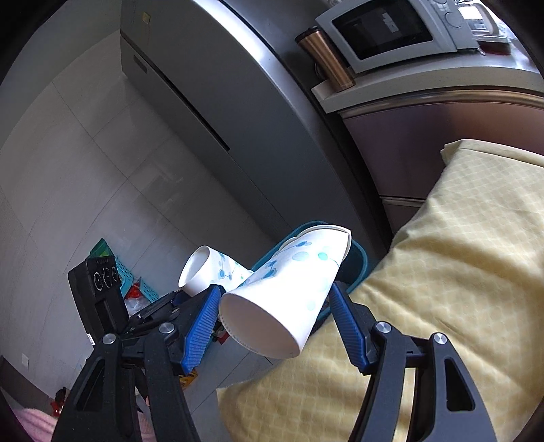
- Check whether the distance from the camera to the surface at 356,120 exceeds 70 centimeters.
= no
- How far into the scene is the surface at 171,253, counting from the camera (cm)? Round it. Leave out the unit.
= 125
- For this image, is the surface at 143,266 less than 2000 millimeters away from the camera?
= yes
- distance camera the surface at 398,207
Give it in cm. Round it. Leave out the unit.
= 61
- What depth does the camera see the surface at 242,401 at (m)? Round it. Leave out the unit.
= 0.16
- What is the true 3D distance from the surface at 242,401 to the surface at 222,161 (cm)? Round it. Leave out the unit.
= 105
